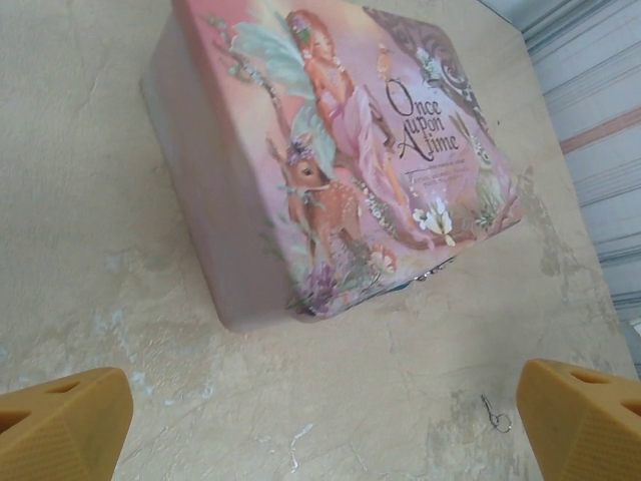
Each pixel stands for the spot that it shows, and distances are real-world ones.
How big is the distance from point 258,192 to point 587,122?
0.783 m

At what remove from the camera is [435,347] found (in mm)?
335

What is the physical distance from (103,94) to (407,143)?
0.609 ft

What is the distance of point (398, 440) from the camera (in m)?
0.282

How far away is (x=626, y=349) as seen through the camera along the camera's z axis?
59.6cm

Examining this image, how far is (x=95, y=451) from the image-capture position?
3.23 inches

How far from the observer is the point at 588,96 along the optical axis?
2.352ft

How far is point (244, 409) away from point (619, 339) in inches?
24.74

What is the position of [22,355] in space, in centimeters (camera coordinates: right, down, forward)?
(-13.0, 5.2, 17.1)

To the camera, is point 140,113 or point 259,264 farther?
point 140,113

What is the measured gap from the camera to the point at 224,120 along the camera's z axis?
0.562 ft

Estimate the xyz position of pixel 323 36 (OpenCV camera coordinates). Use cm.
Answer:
(0.4, -11.8, 22.7)

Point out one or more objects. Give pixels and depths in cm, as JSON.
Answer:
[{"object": "padlock", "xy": [400, 283], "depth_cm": 20.6}, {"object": "key", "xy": [493, 413], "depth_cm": 35.7}]

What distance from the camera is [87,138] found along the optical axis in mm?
214

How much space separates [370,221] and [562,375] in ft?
0.435

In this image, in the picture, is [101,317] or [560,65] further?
[560,65]

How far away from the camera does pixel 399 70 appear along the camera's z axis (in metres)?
0.268

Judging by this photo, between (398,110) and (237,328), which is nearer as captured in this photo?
(237,328)
